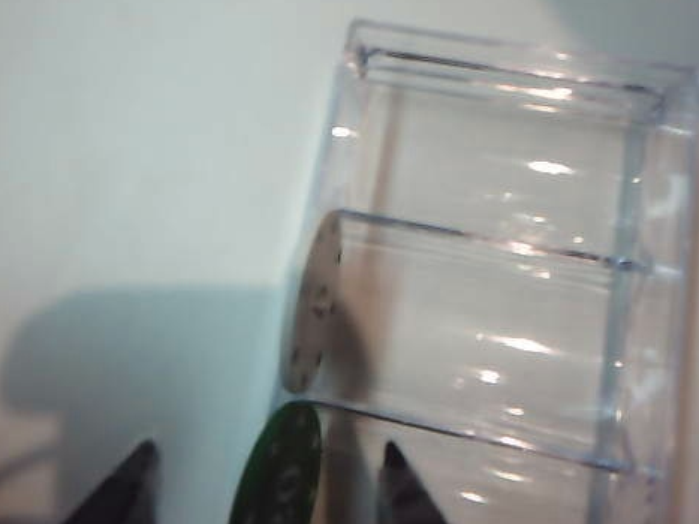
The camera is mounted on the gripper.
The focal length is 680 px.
axial distance tip to the green chip:
1.9 centimetres
